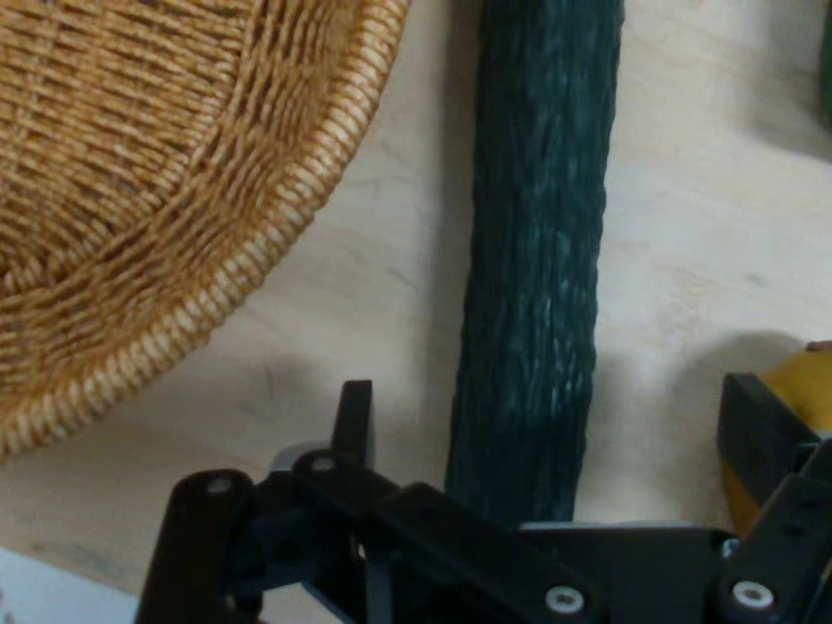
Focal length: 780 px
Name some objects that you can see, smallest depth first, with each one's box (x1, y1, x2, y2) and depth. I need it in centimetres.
1. yellow fruit: [723, 344, 832, 536], 20.0 cm
2. green object: [446, 0, 624, 528], 20.4 cm
3. brown wicker basket: [0, 0, 407, 460], 22.2 cm

